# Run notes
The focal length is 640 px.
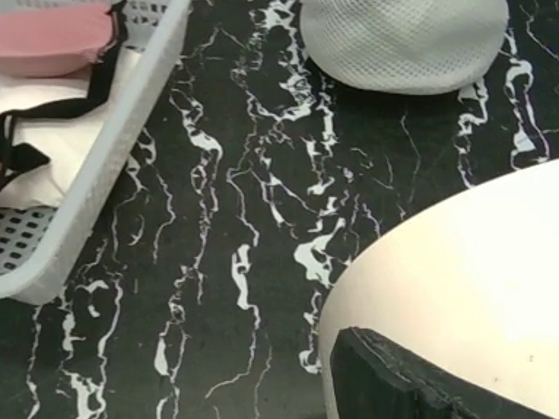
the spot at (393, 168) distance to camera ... 0.507 m
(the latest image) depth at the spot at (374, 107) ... 0.541 m
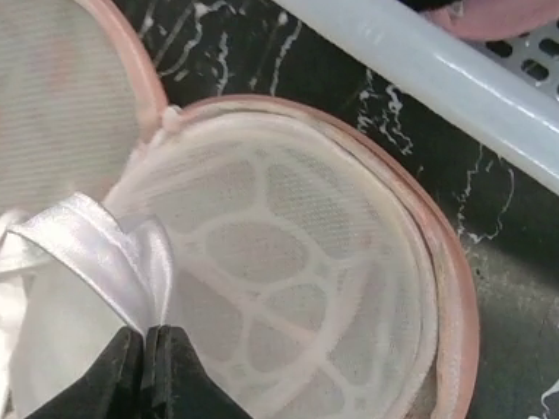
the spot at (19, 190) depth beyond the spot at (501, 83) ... 0.143 m
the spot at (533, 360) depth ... 0.253 m
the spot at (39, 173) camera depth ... 0.307 m
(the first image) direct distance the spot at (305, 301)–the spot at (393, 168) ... 0.131 m
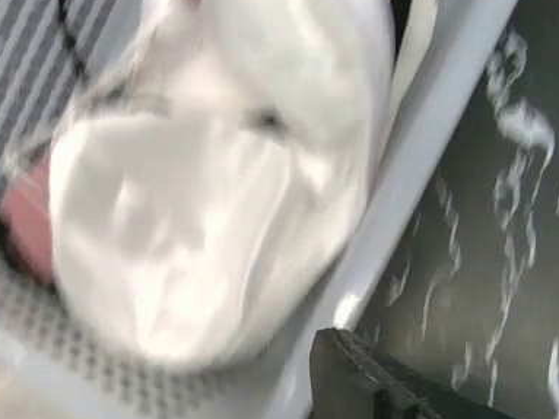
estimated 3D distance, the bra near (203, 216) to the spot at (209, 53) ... 0.081 m
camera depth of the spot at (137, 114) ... 0.291 m
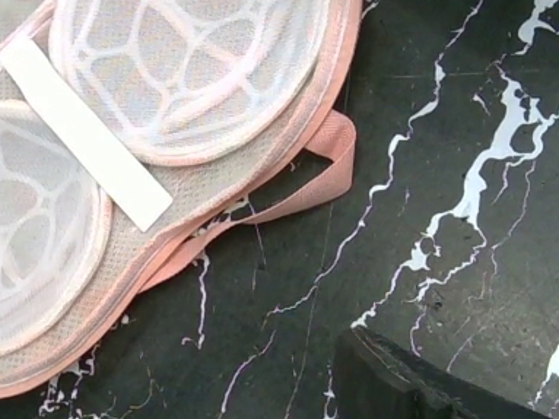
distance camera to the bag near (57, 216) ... 0.327 m
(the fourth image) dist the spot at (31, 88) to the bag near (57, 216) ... 0.072 m
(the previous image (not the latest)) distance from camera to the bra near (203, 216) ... 0.309 m
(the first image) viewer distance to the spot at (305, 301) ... 0.447 m
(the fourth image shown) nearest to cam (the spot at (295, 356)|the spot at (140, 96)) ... the spot at (295, 356)
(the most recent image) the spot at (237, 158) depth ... 0.296 m
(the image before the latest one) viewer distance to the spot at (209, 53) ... 0.317 m
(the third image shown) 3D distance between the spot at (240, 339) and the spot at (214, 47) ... 0.140 m
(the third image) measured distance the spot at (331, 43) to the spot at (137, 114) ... 0.094 m
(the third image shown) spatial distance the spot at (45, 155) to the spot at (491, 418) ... 0.346 m
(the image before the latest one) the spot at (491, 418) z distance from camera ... 0.095 m
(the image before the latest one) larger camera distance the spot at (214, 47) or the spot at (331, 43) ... the spot at (214, 47)
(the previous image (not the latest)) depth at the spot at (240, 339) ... 0.304 m
